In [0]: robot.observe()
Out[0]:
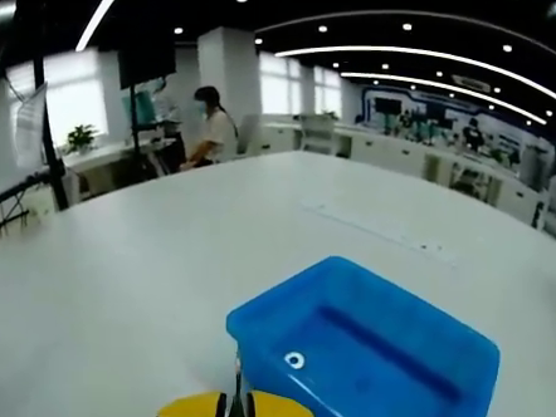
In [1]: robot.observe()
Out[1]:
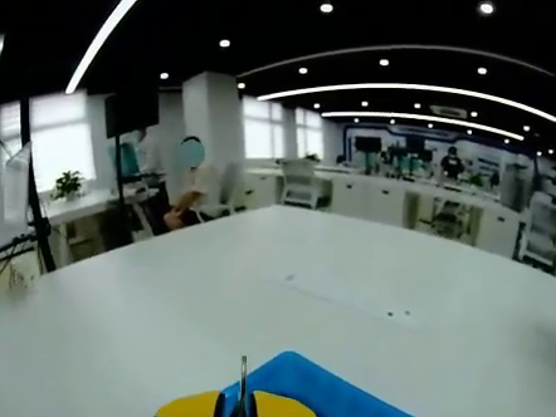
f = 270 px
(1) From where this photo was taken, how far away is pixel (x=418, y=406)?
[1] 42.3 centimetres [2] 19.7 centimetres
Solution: [2] 19.7 centimetres
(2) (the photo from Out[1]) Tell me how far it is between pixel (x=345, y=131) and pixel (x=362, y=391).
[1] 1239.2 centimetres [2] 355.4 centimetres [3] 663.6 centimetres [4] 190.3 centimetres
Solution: [3] 663.6 centimetres
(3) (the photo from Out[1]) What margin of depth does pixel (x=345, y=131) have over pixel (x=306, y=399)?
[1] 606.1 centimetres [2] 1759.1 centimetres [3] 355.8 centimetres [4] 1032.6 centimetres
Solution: [1] 606.1 centimetres
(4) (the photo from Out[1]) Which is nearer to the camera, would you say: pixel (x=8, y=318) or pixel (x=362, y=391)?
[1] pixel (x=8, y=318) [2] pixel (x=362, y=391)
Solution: [2] pixel (x=362, y=391)
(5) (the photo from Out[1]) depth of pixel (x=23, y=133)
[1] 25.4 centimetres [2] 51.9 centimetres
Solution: [2] 51.9 centimetres
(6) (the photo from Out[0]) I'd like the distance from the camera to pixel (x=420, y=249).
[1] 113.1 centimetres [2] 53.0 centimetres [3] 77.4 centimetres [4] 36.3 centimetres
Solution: [4] 36.3 centimetres
